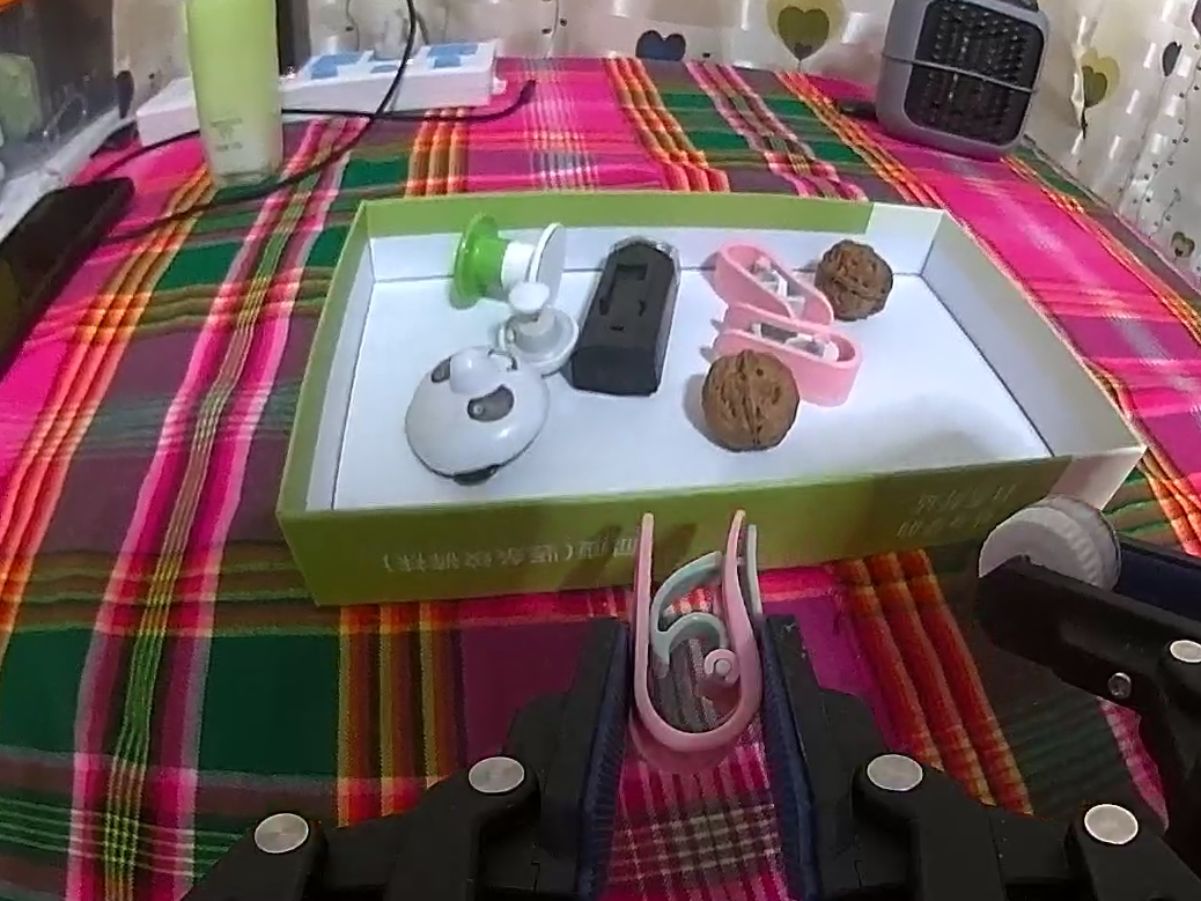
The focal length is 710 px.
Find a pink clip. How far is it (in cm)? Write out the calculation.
Location: (822, 361)
Opposite edges: (719, 330), (857, 376)
Size in pixels = √((857 - 719)² + (376 - 330)²) = 145 px
Physical size ≈ 4.6 cm
Depth = focal length · physical size / size in pixels = 710 · 4.6 / 145 = 22.5 cm
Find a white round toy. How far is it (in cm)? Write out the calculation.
Location: (481, 407)
Opposite edges: (423, 465), (523, 365)
Size in pixels = √((523 - 423)² + (465 - 365)²) = 141 px
Physical size ≈ 3.8 cm
Depth = focal length · physical size / size in pixels = 710 · 3.8 / 141 = 19.1 cm
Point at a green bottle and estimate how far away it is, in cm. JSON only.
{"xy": [230, 16], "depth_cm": 23.8}
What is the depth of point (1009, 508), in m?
0.190
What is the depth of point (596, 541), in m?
0.155
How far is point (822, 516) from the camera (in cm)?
16.9
